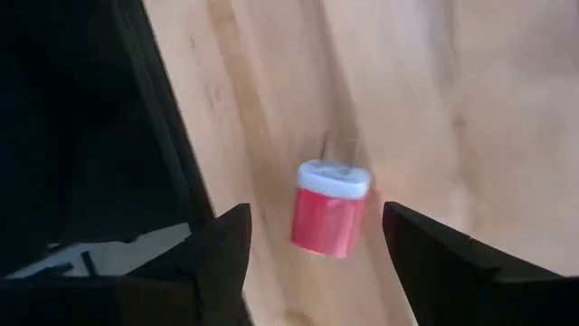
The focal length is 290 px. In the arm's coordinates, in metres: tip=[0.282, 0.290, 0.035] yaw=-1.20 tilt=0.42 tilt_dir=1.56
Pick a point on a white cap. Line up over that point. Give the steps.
White cap: pixel (333, 179)
Where the gripper would land: (330, 204)
Offset right in the image: about 0.001 m
Offset up in the image: about 0.010 m
Image right, in the arm's axes = (cos(yaw), sin(yaw)) = (cos(-1.20), sin(-1.20)) = (0.362, -0.932)
Image up, in the arm's axes = (-sin(yaw), cos(yaw)) = (0.932, 0.362)
Move = offset right * image right + offset up * image up = 0.001 * (0.362, -0.932) + 0.010 * (0.932, 0.362) = (0.010, 0.003) m
New position = tip + move = (0.282, 0.290) + (0.010, 0.003) = (0.292, 0.293) m
Length of the move = sqrt(0.010^2 + 0.003^2) = 0.010 m
Lined up before moving (within 0.02 m)? 0.010 < 0.02, so yes
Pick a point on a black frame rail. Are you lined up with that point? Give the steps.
Black frame rail: pixel (155, 118)
Where the gripper would land: (330, 204)
Offset right in the image: about -0.115 m
Offset up in the image: about 0.031 m
Image right, in the arm's axes = (cos(yaw), sin(yaw)) = (cos(-1.20), sin(-1.20)) = (0.362, -0.932)
Image up, in the arm's axes = (-sin(yaw), cos(yaw)) = (0.932, 0.362)
Move = offset right * image right + offset up * image up = -0.115 * (0.362, -0.932) + 0.031 * (0.932, 0.362) = (-0.013, 0.118) m
New position = tip + move = (0.282, 0.290) + (-0.013, 0.118) = (0.269, 0.408) m
Length of the move = sqrt((-0.013)^2 + 0.118^2) = 0.119 m
Lined up (within 0.02 m)? 0.119 >= 0.02, so no
